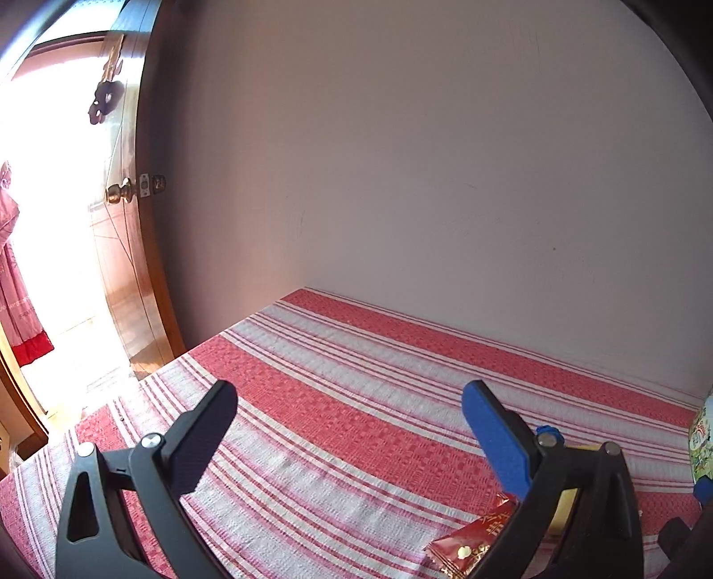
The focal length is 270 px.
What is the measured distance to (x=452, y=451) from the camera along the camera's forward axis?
0.610ft

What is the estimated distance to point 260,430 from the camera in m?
0.201

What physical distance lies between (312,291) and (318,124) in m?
0.267

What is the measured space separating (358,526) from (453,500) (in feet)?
0.226

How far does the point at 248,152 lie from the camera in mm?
418

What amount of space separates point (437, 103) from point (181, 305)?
0.879 m

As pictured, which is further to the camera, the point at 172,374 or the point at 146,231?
the point at 146,231

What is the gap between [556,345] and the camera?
290 mm

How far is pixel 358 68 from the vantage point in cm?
27.3

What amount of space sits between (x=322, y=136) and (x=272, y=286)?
0.957 feet

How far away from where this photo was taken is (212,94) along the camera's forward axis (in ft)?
1.314

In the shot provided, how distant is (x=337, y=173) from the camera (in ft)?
1.178

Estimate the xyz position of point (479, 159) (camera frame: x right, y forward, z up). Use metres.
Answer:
(0.149, 0.262, 0.167)

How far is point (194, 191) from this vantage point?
1.744ft

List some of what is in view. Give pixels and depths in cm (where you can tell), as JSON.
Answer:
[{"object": "red packet", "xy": [473, 541]}, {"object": "open wooden door", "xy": [129, 214], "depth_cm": 48.1}]

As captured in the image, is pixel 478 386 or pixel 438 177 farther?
pixel 438 177

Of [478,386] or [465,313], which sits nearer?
[478,386]

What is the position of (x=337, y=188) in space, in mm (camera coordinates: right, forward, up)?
(-21, 369, 165)
